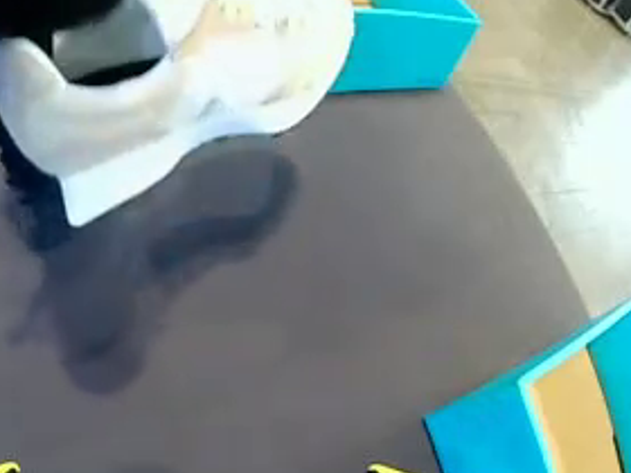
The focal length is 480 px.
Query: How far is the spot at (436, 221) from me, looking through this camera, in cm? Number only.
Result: 56.4
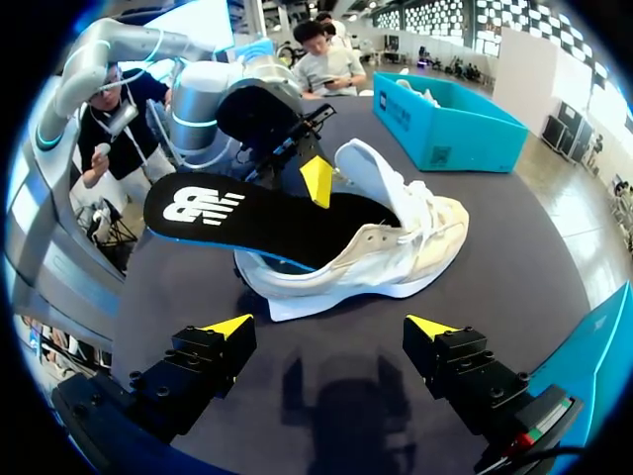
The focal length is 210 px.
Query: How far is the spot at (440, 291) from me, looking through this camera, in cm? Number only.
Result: 23.3
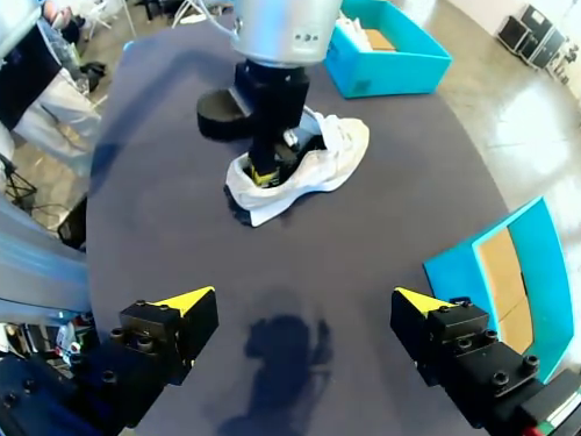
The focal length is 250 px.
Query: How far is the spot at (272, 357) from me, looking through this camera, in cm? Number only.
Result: 34.8
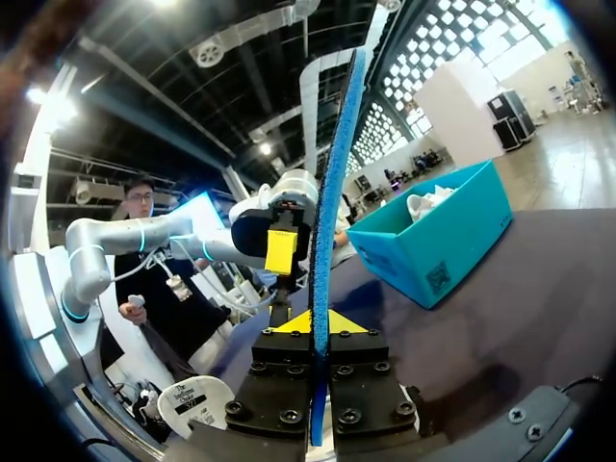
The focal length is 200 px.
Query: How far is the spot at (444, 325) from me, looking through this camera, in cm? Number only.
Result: 23.1
